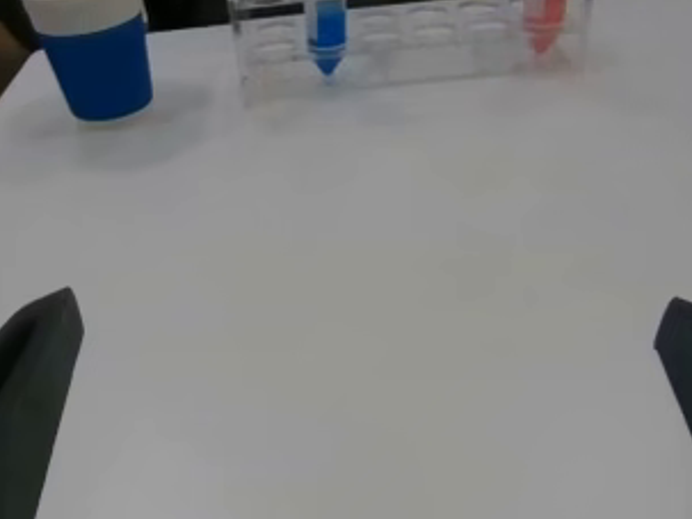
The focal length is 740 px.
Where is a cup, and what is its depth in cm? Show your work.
Location: (101, 67)
Opposite edges: (44, 48), (144, 35)
Size in pixels = sqrt((144 - 44)^2 + (48 - 35)^2) = 101 px
Physical size ≈ 6.3 cm
Depth = focal length * physical size / size in pixels = 740 * 6.3 / 101 = 46.2 cm
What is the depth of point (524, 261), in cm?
35.9
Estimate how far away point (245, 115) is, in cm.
50.3
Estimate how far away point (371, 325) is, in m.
0.335
